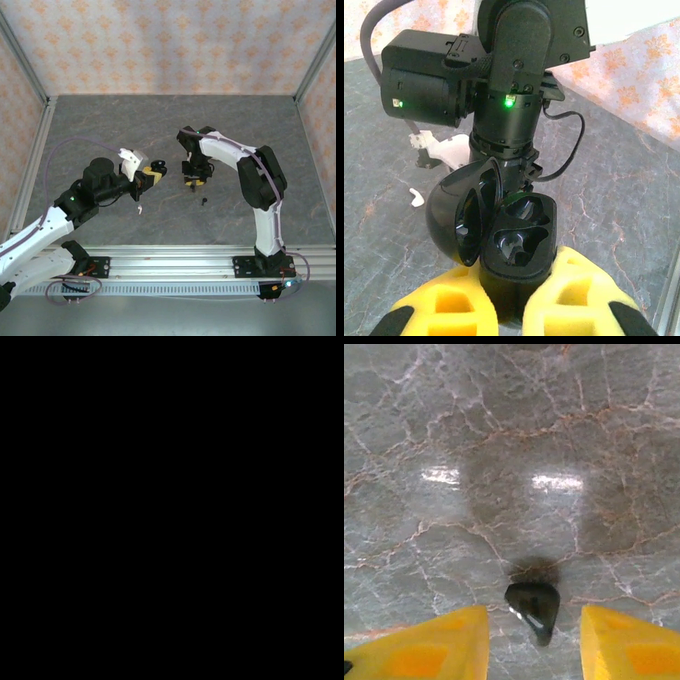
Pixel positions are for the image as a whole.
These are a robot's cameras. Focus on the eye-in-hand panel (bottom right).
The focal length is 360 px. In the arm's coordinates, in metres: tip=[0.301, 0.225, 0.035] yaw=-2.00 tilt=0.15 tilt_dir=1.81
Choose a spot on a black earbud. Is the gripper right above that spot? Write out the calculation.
Black earbud: at (532, 607)
Spot straight below the gripper: (541, 577)
Gap right in the picture ≈ -0.002 m
Gap up in the picture ≈ -0.006 m
Picture right, in the arm's axes = (cos(yaw), sin(yaw)) = (cos(-2.00), sin(-2.00)) = (-0.416, -0.909)
Picture up, in the arm's axes = (-sin(yaw), cos(yaw)) = (0.909, -0.416)
Move = gap right * picture right + gap up * picture up = -0.002 * (-0.416, -0.909) + (-0.006) * (0.909, -0.416) = (-0.005, 0.004) m
New position = tip + move = (0.301, 0.225) + (-0.005, 0.004) = (0.296, 0.229) m
Length of the move = sqrt((-0.005)^2 + 0.004^2) = 0.006 m
Lined up (within 0.02 m)? 0.006 < 0.02, so yes
